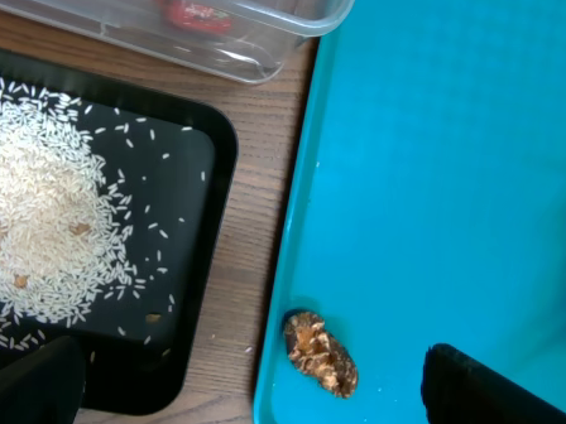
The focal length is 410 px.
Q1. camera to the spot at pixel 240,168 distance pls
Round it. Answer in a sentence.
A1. The spot at pixel 240,168 sits about 28 centimetres away.

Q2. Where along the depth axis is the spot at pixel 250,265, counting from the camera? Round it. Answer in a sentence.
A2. It's roughly 28 centimetres from the lens.

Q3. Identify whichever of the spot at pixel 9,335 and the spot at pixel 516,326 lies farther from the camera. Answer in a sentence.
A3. The more distant is the spot at pixel 516,326.

